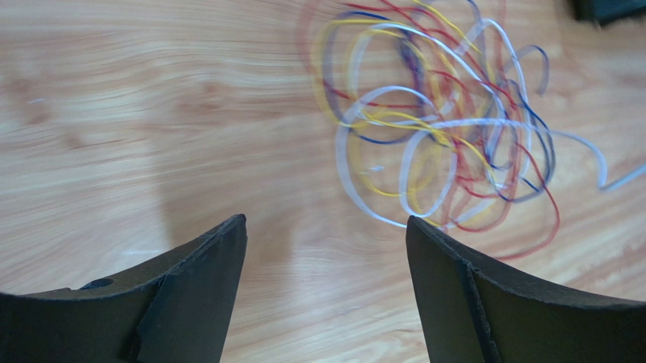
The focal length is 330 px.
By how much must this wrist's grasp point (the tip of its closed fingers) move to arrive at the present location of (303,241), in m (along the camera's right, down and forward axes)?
(-0.015, 0.019, 0.070)

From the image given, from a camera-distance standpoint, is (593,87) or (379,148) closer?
(379,148)

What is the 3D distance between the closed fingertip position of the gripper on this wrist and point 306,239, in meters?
0.074

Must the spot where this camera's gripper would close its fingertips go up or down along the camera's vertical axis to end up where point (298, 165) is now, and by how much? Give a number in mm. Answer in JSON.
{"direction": "up", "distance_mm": 32}

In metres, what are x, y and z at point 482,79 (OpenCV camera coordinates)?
(0.136, -0.093, 0.286)

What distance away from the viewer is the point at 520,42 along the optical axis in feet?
1.006

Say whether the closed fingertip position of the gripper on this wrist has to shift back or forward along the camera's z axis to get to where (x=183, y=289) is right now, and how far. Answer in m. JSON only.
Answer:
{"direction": "back", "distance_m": 0.065}

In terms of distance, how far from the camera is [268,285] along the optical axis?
0.686 ft

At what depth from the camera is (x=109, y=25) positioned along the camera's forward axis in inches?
7.27

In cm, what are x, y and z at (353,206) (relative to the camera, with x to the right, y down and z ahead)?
(1.8, 1.6, 23.4)

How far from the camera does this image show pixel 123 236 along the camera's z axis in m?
0.182

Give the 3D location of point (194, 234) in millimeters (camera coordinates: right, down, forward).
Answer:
(-80, 30, 195)

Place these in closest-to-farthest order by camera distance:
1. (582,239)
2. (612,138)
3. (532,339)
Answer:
1. (532,339)
2. (582,239)
3. (612,138)

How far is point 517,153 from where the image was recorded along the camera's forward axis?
0.973 feet

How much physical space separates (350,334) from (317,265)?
0.180ft

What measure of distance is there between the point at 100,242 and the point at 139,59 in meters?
0.106

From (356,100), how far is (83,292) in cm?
20.6

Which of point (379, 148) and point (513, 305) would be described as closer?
point (513, 305)

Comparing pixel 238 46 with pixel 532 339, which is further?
pixel 238 46

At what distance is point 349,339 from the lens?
0.746ft

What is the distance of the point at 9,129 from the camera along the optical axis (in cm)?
16.6

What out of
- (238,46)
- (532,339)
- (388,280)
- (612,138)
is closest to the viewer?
(532,339)

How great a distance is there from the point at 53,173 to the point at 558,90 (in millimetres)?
413

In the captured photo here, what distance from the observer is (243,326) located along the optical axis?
0.662 ft

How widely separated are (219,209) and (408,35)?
19.6cm

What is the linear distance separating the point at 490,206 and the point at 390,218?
101 mm

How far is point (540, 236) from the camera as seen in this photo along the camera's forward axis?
0.990 ft
